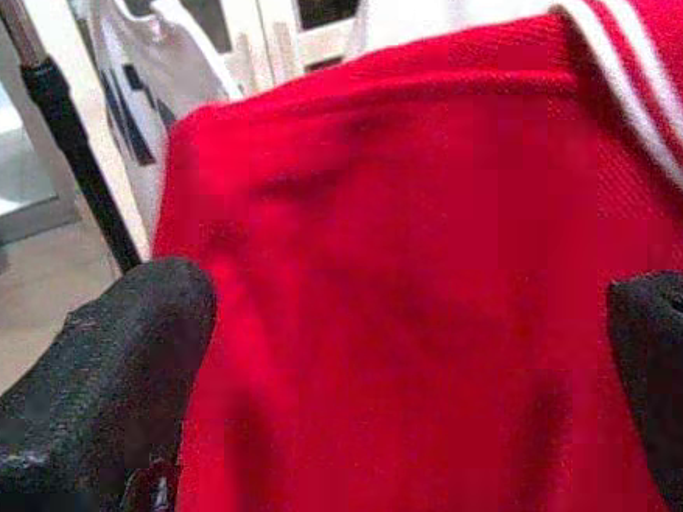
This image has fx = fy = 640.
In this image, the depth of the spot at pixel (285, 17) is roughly 115.6 cm.
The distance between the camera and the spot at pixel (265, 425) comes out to 18.7 cm.
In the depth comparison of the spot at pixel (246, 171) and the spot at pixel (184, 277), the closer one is the spot at pixel (184, 277).
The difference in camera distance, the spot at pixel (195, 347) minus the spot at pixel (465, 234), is -5.2 cm.
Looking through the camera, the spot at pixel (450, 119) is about 13.6 cm away.
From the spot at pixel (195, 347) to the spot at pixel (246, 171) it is 7.7 cm.
